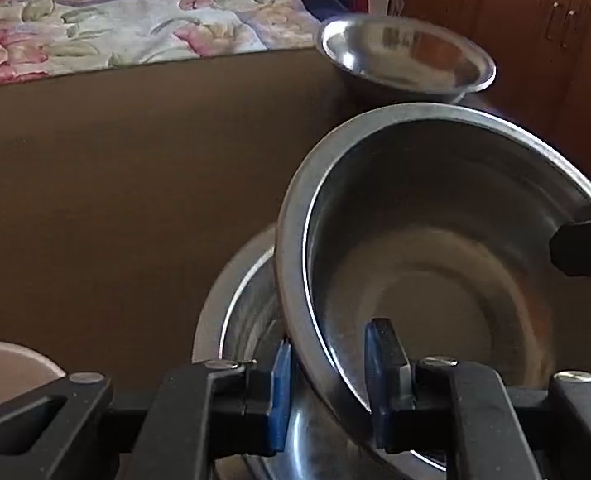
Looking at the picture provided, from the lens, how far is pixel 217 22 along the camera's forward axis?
1217 mm

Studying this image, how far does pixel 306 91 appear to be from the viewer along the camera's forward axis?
0.441 m

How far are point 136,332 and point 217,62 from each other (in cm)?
27.0

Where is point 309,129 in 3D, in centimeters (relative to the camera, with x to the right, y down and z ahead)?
(0.9, -7.2, 40.0)

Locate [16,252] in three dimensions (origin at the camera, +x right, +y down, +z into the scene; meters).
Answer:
(-0.136, 0.008, 0.280)

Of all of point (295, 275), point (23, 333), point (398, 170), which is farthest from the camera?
point (23, 333)

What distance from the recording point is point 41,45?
1064mm

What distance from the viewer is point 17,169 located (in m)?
0.330

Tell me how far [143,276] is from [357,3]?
4.191 feet

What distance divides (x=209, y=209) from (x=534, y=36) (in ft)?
4.663

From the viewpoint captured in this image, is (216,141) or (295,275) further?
(216,141)

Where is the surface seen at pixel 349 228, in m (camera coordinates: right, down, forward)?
(0.017, -0.004, 0.197)

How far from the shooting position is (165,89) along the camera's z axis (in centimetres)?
41.6

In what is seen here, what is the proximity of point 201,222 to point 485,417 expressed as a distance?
9.62 inches

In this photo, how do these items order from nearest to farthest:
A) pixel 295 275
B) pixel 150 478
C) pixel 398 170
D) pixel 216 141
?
pixel 150 478 → pixel 295 275 → pixel 398 170 → pixel 216 141

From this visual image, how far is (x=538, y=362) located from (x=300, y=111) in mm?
265

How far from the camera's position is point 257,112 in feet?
1.332

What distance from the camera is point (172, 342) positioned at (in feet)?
0.830

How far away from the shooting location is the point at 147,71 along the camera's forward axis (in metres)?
0.436

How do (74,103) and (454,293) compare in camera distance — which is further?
(74,103)

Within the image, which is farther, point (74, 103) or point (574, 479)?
point (74, 103)

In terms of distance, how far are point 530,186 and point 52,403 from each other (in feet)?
0.574

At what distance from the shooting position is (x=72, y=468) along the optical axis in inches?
2.97
